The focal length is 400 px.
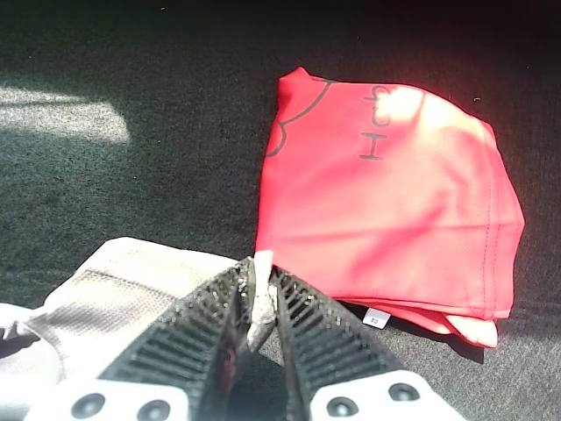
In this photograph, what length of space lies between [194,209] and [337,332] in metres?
0.178

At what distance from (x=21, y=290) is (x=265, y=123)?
0.608 feet

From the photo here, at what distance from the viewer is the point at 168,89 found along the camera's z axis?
0.274 metres

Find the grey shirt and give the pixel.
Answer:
(115, 290)

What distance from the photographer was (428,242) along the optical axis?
0.779ft

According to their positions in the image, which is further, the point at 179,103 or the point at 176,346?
the point at 179,103

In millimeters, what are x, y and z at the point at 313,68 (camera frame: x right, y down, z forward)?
(27, -99, 290)

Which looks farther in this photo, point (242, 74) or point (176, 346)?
point (242, 74)

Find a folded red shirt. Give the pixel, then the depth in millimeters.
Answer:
(386, 202), 240 millimeters

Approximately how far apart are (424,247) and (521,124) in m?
0.146

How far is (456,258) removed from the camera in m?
0.238

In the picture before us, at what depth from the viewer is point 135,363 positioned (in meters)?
0.085

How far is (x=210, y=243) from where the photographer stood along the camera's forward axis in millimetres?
258

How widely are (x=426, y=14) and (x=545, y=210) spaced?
6.79 inches

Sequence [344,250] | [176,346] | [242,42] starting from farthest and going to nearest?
[242,42], [344,250], [176,346]

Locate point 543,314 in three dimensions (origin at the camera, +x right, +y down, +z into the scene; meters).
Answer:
(0.186, 0.076, 0.279)

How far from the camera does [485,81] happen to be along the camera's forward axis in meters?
0.305

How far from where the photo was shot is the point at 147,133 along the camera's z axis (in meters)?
0.266

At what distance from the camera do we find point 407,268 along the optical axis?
0.764 feet
